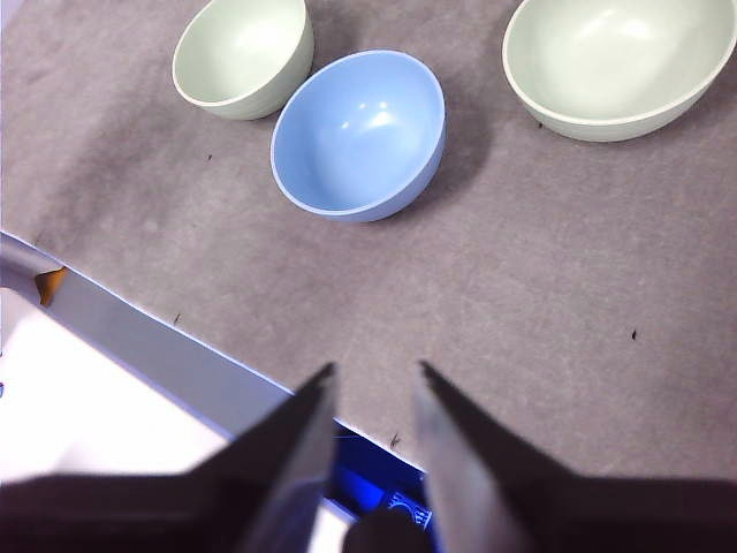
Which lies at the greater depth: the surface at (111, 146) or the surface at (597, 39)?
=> The surface at (111, 146)
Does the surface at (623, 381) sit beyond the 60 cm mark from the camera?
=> No
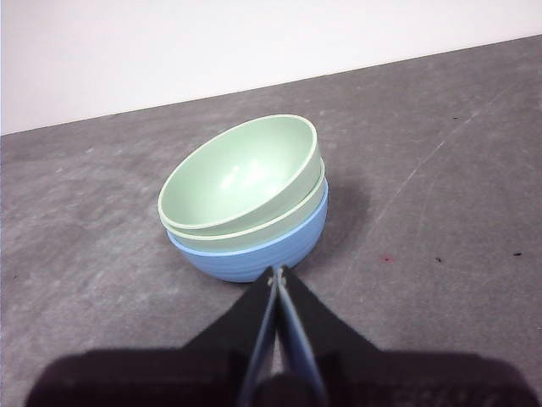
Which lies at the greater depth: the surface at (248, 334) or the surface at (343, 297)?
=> The surface at (343, 297)
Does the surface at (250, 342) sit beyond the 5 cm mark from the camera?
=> Yes
